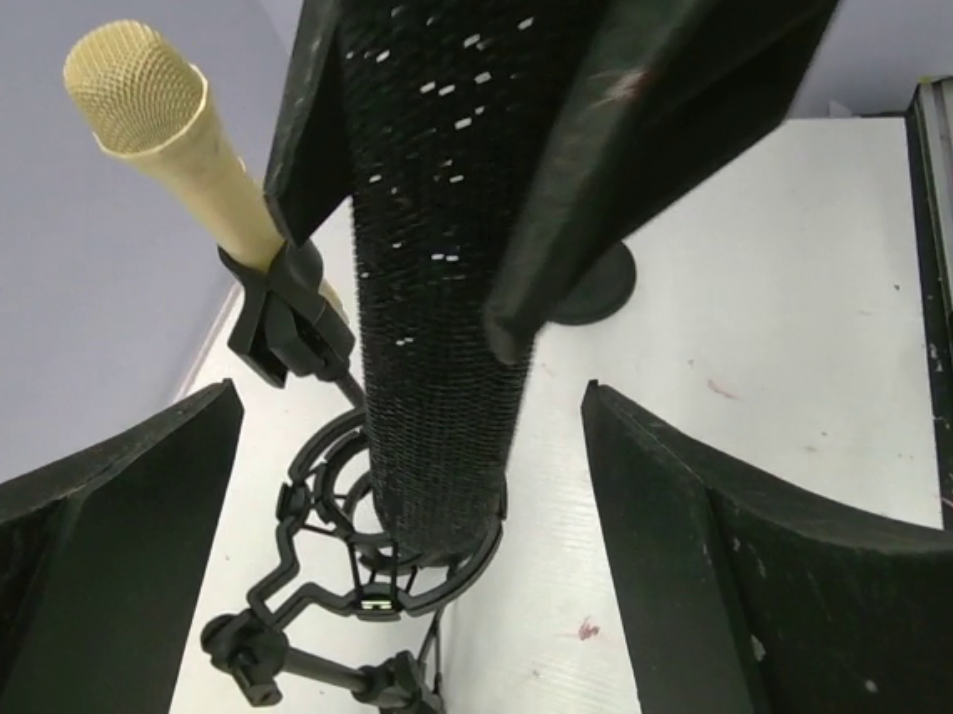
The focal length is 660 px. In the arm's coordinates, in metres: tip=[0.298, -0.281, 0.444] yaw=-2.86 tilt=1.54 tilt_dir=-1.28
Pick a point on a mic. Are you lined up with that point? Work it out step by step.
Mic: at (144, 102)
Where the gripper would land, going straight down: (409, 403)
Error right in the image: about -0.101 m
Error up in the image: about 0.135 m
Image right, in the arm's axes = (cos(yaw), sin(yaw)) = (cos(-2.86), sin(-2.86)) = (-0.961, -0.278)
Image up, in the arm's axes = (-sin(yaw), cos(yaw)) = (0.278, -0.961)
Move = error right * image right + error up * image up = -0.101 * (-0.961, -0.278) + 0.135 * (0.278, -0.961) = (0.135, -0.102) m
Target = tip + move = (0.298, -0.281) + (0.135, -0.102) = (0.433, -0.383) m
Distance to move = sqrt(0.135^2 + (-0.102)^2) = 0.169 m
Lined up (within 0.02 m)? 0.169 >= 0.02, so no
